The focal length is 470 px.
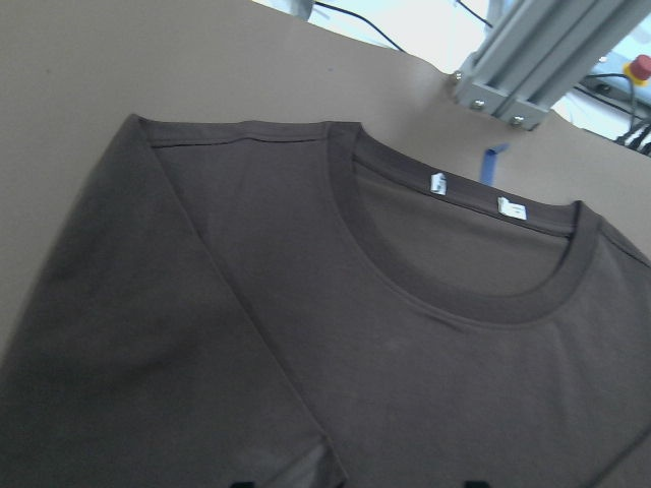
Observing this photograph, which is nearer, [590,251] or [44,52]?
[44,52]

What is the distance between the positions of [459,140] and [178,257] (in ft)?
0.679

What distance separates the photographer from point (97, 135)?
26.0cm

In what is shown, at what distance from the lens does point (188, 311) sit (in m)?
0.234

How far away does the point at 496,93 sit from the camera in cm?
32.5

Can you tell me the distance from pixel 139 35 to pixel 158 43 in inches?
0.47

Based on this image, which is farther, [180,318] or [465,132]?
[465,132]

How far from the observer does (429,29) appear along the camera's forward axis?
1.775 feet

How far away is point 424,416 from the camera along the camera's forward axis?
246 millimetres

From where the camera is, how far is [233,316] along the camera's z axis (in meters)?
0.239

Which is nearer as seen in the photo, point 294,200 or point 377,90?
point 294,200

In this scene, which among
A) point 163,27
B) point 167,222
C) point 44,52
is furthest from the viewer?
point 163,27

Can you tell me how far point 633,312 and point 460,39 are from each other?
37.4 cm

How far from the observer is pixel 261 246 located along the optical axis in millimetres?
260

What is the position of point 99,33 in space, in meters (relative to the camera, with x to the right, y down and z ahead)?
(-0.139, -0.131, 0.288)

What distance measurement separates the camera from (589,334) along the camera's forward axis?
11.64 inches

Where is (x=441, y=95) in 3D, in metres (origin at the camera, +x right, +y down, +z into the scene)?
(0.084, -0.110, 0.344)

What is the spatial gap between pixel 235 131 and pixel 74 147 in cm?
8.8

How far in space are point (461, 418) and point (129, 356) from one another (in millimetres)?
170

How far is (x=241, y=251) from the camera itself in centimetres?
25.5

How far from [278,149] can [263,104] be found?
3.5 centimetres

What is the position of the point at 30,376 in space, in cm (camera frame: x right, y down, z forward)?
(-12.8, 5.6, 20.4)

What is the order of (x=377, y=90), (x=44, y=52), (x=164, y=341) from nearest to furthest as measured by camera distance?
1. (x=164, y=341)
2. (x=44, y=52)
3. (x=377, y=90)
